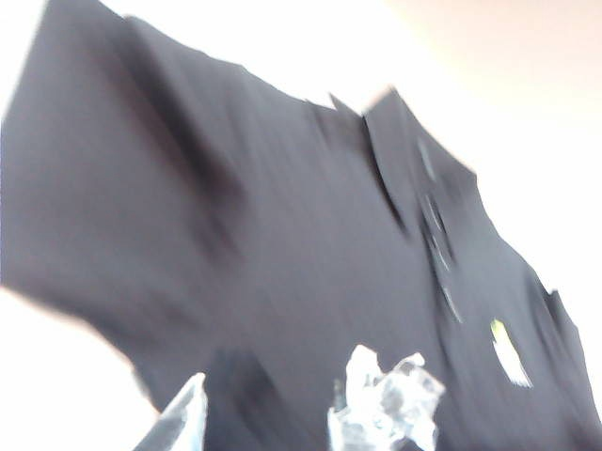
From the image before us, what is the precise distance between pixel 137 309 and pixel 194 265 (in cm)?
3.6

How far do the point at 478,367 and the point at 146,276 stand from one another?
29.0 centimetres

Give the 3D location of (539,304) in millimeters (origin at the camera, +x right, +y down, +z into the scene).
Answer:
(280, 95, 522)

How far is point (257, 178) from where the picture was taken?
0.266 meters

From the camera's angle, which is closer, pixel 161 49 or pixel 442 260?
pixel 161 49

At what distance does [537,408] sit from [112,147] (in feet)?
1.403

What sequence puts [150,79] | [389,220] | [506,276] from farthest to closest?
[506,276]
[389,220]
[150,79]

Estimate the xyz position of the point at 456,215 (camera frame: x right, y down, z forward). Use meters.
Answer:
(0.157, -0.012, 0.455)

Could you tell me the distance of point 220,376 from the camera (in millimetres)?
199

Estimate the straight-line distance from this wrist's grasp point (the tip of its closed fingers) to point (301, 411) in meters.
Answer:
0.140

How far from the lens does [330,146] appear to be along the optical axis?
33.8 cm

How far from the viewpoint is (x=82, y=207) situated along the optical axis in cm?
18.6

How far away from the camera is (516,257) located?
0.529 meters

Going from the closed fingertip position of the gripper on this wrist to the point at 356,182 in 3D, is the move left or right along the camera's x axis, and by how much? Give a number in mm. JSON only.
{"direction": "right", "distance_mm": 48}

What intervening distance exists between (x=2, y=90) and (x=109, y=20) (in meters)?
0.078

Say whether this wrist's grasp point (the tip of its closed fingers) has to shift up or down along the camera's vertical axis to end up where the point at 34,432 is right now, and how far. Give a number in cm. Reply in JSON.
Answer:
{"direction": "down", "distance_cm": 3.3}

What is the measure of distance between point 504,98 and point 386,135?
0.219 metres

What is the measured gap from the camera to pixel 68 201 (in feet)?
0.599

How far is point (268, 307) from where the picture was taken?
0.767 feet

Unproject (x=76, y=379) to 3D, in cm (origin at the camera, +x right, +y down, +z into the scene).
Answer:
(-8.7, 5.7, 16.1)

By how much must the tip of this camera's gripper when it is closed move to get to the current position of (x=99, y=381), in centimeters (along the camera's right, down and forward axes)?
(-7.2, 2.2, 7.2)

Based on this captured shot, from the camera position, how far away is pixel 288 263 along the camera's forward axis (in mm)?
258

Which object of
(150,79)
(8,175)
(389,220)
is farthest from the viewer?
(389,220)

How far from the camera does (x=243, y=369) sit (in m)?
0.208

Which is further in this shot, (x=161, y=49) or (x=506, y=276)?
(x=506, y=276)

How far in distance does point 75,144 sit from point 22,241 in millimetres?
51

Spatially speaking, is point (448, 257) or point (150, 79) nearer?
point (150, 79)
